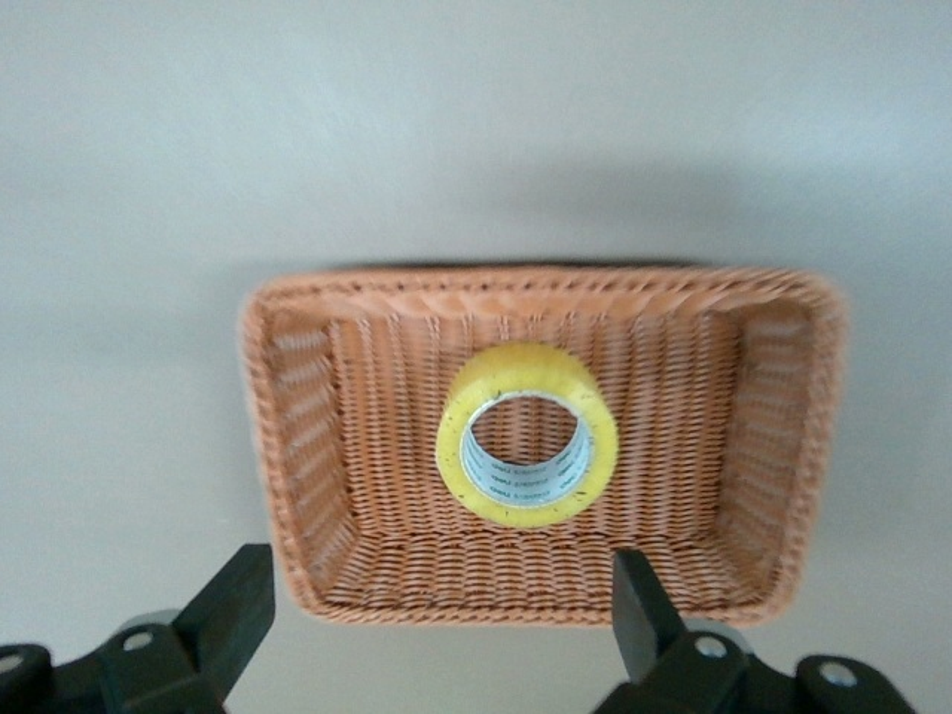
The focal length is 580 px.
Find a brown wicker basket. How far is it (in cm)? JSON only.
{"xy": [536, 281], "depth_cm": 31.1}
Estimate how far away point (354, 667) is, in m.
0.485
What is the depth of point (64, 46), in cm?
33.3
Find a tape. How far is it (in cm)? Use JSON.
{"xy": [524, 381], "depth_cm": 34.3}
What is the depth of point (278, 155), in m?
0.351
